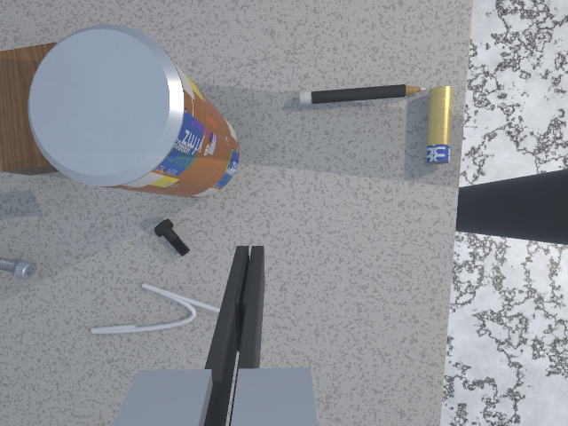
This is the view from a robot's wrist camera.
Query: What is the depth value of the can at pixel <128, 117>? Measure in centimetres. No need to be exact.
Result: 14 centimeters
Query: Camera distance of the pen at pixel <357, 94>? Measure in centimetres. No need to be exact.
Result: 25 centimeters
Query: Identify the one closer to the camera: the spot at <424, 20> or the spot at <471, 378>.
Result: The spot at <424, 20>
Query: How far is the bolt at pixel <171, 236> from me, looking through this camera? Measure in centimetres. No need to be exact.
Result: 25 centimeters
Query: does the spot at <321, 161> exceed 20 centimeters in distance from the camera
Result: Yep
Query: Find the real distance, not the image one, between the bolt at pixel <171, 236> and the pen at pixel <357, 94>. Measure in centimetres. No need to be exact.
Result: 16 centimeters
Query: I need to know: is the battery at pixel <439, 125> nearer the camera than the spot at <491, 250> is?
Result: Yep
